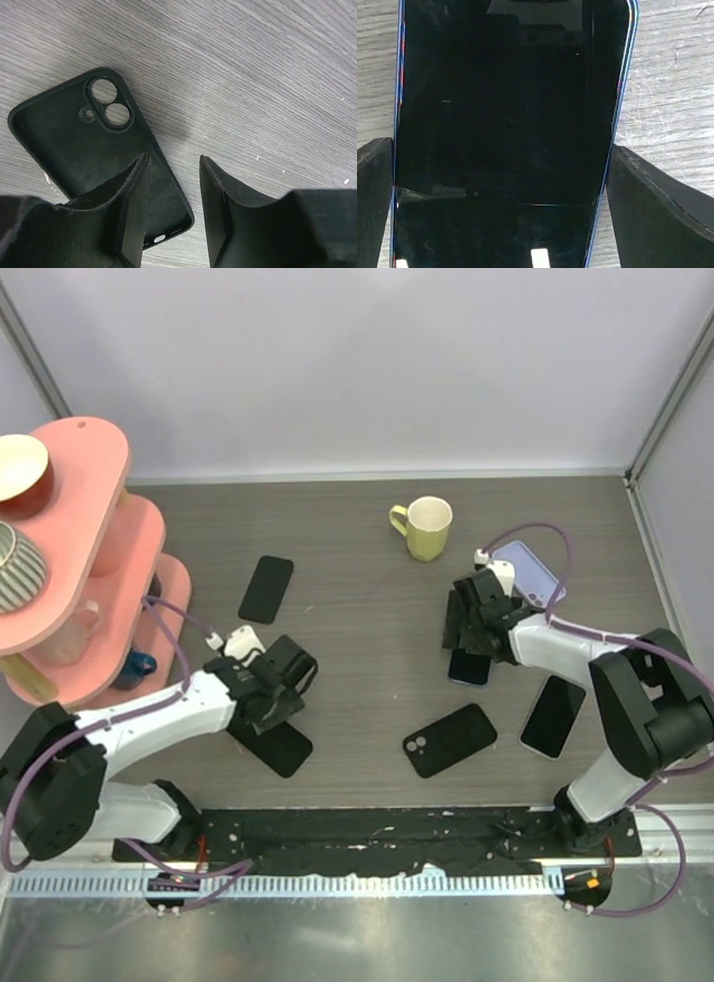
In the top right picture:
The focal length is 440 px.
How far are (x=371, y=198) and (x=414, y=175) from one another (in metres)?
0.022

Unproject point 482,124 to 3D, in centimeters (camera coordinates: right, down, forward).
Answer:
(-1.7, -0.3, 14.0)

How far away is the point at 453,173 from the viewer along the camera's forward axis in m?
0.145

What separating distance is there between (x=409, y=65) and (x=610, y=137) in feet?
0.222

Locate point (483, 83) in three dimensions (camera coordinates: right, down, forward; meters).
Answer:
(-0.016, -0.016, 0.135)

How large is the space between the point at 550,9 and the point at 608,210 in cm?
7.8

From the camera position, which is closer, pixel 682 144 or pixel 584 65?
pixel 584 65

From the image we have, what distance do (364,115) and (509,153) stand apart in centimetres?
5.5

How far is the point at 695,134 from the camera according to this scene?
0.160 meters

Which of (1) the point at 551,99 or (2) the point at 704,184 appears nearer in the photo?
(1) the point at 551,99

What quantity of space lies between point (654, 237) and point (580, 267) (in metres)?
0.061

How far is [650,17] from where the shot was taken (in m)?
0.147

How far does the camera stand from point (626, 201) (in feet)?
0.419

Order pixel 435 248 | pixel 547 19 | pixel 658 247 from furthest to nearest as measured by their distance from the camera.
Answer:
pixel 435 248
pixel 547 19
pixel 658 247

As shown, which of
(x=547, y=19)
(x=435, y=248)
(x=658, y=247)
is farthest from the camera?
(x=435, y=248)

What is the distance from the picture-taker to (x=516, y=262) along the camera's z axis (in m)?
0.156

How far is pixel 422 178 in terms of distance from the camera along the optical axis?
14.5 centimetres

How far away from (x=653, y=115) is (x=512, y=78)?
0.178 feet

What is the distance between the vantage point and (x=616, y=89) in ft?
0.449

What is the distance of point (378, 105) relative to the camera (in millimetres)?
151

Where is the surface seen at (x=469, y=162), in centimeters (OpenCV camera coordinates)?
(-2.2, 0.9, 14.4)

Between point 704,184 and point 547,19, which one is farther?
point 704,184

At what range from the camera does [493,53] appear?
13.2 centimetres
